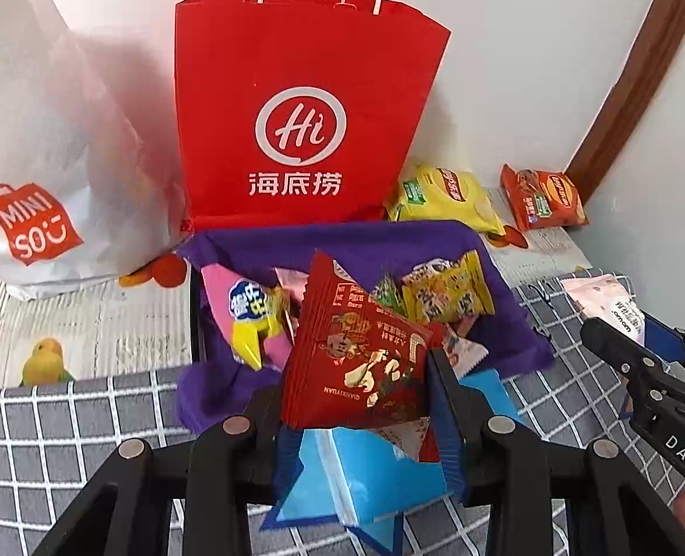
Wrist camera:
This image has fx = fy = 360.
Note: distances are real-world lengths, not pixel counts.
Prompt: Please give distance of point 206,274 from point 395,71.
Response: Approximately 0.242m

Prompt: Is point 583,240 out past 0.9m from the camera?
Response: No

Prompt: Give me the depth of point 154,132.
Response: Approximately 0.349m

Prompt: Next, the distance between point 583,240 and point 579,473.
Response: Approximately 0.744m

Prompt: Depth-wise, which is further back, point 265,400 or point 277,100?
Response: Point 277,100

